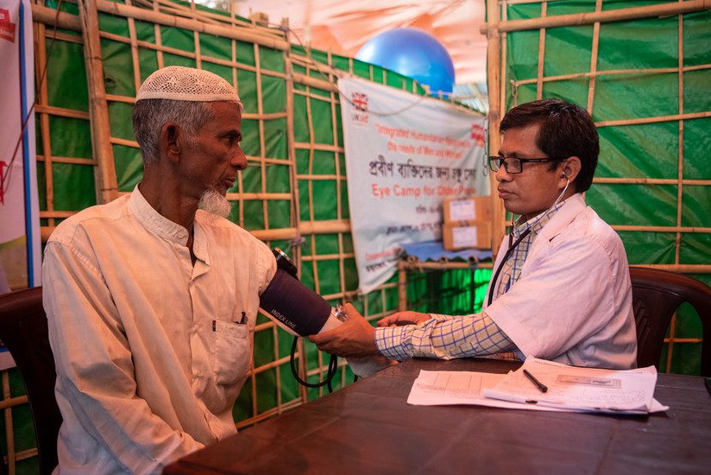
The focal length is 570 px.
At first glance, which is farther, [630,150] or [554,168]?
[630,150]

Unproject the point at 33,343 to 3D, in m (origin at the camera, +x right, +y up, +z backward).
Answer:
(-0.94, -0.31, -1.68)

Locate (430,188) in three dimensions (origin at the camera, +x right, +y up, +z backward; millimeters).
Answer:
(712, 465, -5471)

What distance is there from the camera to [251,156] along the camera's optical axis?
3.57 metres

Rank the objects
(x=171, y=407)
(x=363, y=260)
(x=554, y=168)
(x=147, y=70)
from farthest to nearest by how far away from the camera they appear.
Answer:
(x=363, y=260) → (x=147, y=70) → (x=554, y=168) → (x=171, y=407)

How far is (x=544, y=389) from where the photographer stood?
1303 mm

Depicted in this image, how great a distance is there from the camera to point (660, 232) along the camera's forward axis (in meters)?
3.57

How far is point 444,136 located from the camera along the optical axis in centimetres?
569

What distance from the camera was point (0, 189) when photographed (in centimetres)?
236

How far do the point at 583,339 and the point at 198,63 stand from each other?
2571 mm

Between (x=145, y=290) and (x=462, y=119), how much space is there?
484 centimetres

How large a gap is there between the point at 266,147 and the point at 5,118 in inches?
61.8

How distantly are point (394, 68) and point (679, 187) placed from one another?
9.00 ft

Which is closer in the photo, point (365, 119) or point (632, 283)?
point (632, 283)

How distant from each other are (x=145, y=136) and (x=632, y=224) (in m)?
3.02

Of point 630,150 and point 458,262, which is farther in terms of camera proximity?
point 458,262

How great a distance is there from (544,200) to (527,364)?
683 millimetres

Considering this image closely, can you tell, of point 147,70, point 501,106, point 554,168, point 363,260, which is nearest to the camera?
point 554,168

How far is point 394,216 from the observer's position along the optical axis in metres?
4.91

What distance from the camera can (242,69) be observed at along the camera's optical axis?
3534 mm

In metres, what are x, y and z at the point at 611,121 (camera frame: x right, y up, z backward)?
(1.58, 0.72, -3.55)

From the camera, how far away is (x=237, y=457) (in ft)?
3.28

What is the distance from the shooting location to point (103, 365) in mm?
1441
